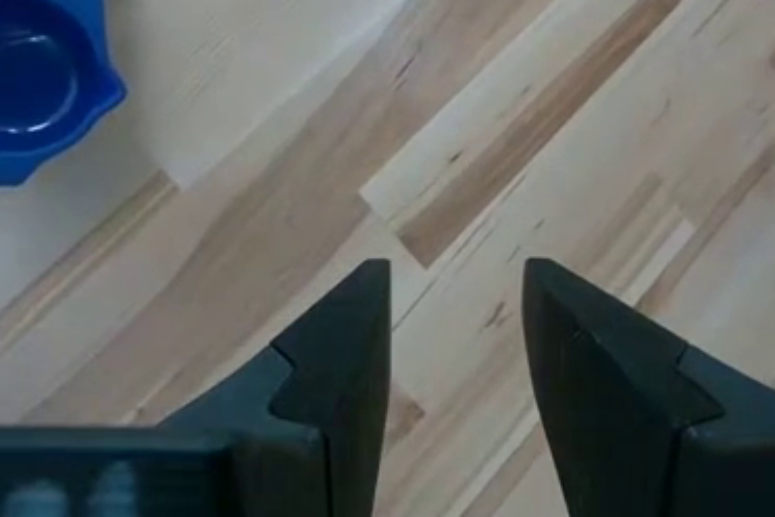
[request] Figure out whether the loose blue cup at [15, 23] lies left or right of the hand.
Options: left | right
[reply] left
[request] Report the loose blue cup at [15, 23]'s offset above or below the gripper's aim line in the gripper's frame.
Options: up: 2.8 cm | down: 2.8 cm
[reply] up: 2.8 cm
[request] Along the approach vector, what's the offset from the TCP to the loose blue cup at [15, 23]?
Options: 25.8 cm | 12.0 cm | 17.6 cm
[reply] 12.0 cm
